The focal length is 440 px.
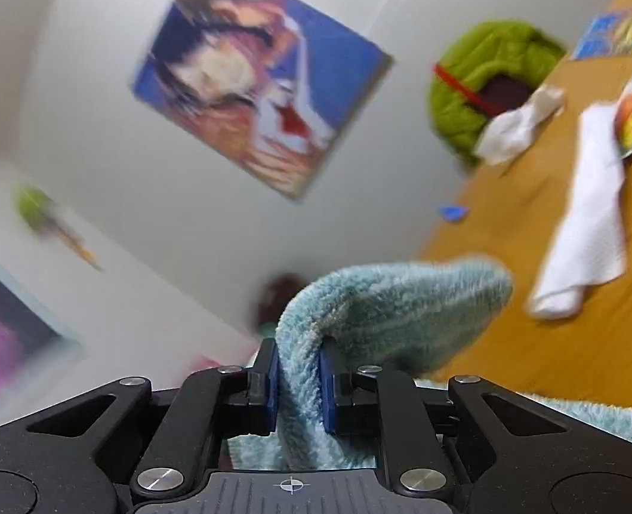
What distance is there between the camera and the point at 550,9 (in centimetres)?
153.8

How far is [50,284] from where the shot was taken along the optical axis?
6.506 ft

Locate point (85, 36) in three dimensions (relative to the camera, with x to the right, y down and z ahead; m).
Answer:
(-1.334, -1.297, 2.133)

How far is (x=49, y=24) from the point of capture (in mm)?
2144

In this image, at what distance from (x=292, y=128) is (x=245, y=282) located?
867mm

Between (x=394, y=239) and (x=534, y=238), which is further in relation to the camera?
(x=394, y=239)

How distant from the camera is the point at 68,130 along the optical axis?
2.372 m

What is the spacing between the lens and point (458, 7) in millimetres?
1666

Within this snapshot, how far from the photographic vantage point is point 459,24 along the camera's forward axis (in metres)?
1.696

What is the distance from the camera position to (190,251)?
2.442 meters

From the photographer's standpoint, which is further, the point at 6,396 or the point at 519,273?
the point at 6,396

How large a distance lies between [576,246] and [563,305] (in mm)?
44

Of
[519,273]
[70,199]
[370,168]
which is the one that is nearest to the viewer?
[519,273]

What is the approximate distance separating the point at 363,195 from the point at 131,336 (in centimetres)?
132.1

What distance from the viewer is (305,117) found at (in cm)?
204.0

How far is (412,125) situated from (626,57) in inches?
63.34

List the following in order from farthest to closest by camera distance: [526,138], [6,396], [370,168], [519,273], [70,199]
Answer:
[70,199], [370,168], [6,396], [526,138], [519,273]

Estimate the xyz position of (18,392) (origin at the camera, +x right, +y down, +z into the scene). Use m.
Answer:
(-1.212, 0.553, 1.476)

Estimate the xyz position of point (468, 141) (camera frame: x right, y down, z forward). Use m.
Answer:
(0.592, -0.449, 1.628)

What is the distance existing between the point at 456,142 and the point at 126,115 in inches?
68.83

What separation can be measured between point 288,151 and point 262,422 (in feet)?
6.883

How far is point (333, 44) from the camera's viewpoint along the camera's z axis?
74.14 inches

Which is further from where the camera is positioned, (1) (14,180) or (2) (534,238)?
(1) (14,180)
